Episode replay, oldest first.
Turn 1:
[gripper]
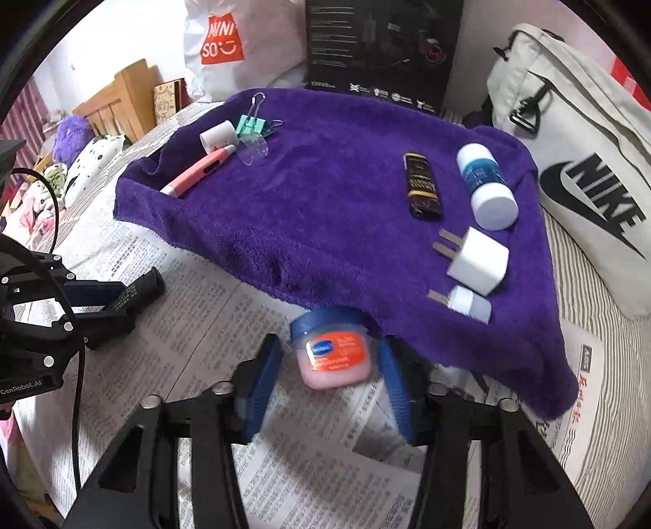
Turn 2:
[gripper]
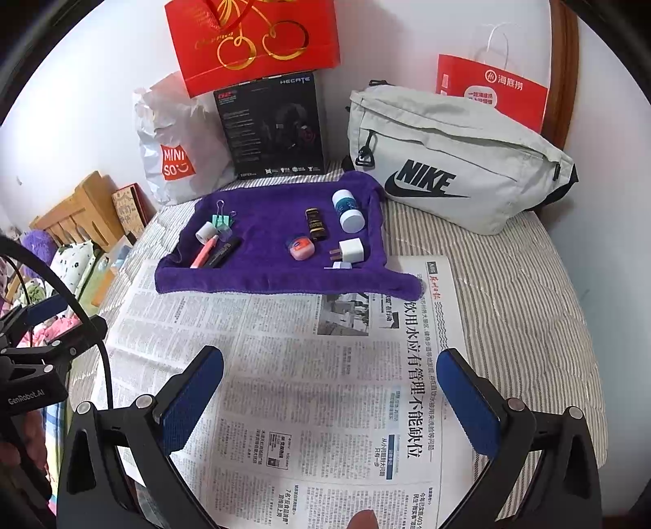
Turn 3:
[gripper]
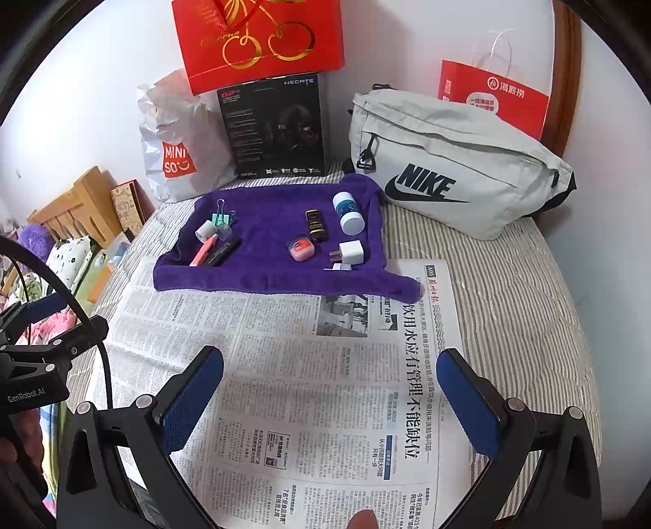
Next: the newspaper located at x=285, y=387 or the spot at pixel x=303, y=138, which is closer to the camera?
the newspaper located at x=285, y=387
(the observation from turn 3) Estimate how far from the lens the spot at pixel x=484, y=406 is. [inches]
approximately 2.5 inches
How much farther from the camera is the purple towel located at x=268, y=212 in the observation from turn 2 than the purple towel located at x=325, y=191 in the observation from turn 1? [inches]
10.4 inches
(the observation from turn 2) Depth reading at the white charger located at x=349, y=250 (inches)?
approximately 12.9 inches
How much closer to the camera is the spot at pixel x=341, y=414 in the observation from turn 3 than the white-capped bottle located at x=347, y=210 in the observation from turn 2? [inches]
5.5 inches
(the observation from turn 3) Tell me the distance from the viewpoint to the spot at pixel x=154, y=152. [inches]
approximately 16.1 inches
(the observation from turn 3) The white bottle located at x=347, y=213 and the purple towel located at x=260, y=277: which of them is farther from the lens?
the white bottle
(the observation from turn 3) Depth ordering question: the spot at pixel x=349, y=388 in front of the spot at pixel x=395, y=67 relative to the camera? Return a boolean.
true
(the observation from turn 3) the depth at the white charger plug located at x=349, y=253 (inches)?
approximately 13.0 inches
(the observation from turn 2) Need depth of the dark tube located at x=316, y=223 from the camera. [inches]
approximately 15.4 inches
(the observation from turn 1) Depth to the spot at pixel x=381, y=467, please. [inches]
approximately 3.6 inches
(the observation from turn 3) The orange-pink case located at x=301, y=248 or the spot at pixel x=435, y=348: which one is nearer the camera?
the spot at pixel x=435, y=348
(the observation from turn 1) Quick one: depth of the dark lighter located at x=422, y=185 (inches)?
approximately 6.7 inches
